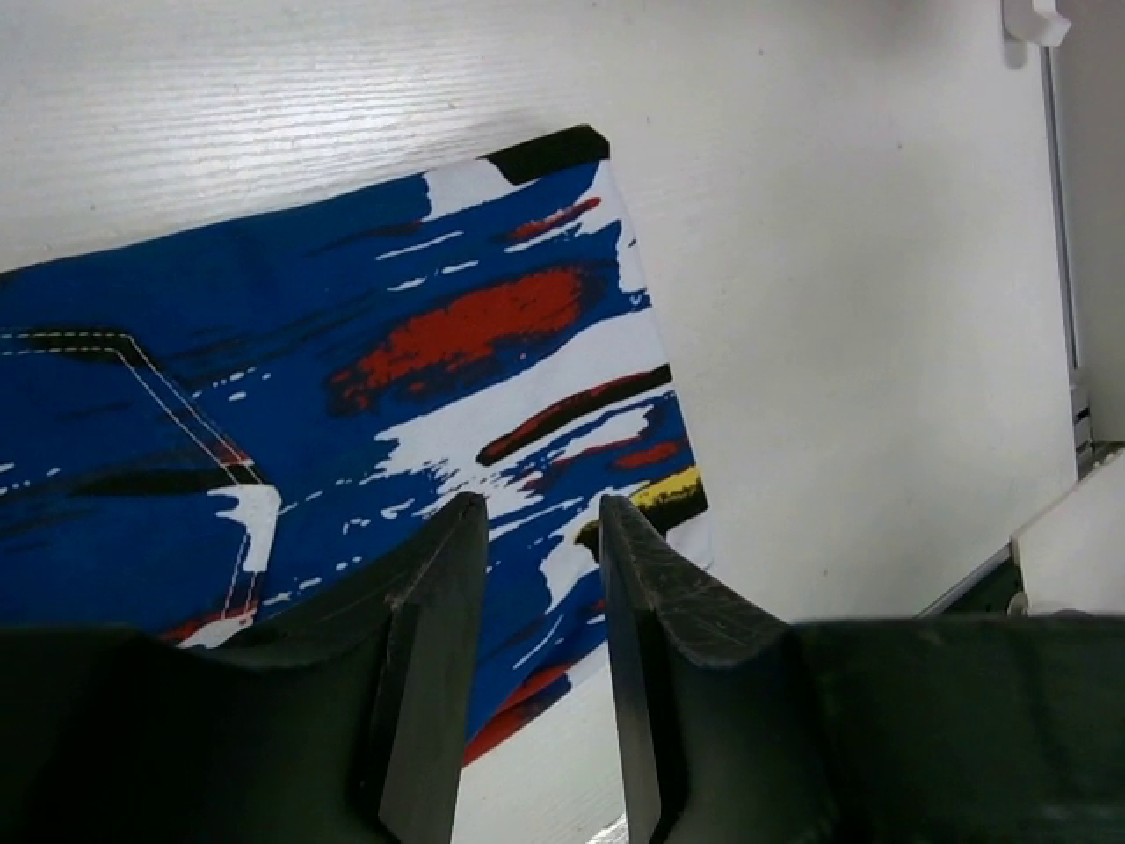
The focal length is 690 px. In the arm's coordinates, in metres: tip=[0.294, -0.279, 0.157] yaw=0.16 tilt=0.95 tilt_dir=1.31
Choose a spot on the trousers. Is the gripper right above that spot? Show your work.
Trousers: pixel (354, 389)
Where the gripper would land: (395, 464)
Offset right in the image ≈ -0.013 m
Offset up in the image ≈ 0.026 m
Image right, in the arm's axes = (cos(yaw), sin(yaw)) = (cos(0.16), sin(0.16)) = (0.987, 0.159)
Image up, in the arm's axes = (-sin(yaw), cos(yaw)) = (-0.159, 0.987)
Move = offset right × image right + offset up × image up = -0.013 × (0.987, 0.159) + 0.026 × (-0.159, 0.987) = (-0.017, 0.024) m
Goal = tip + move = (0.294, -0.279) + (-0.017, 0.024) = (0.277, -0.255) m
Distance to move = √((-0.017)² + 0.024²) = 0.029 m
Lined up (within 0.02 m)? 0.029 ≥ 0.02, so no
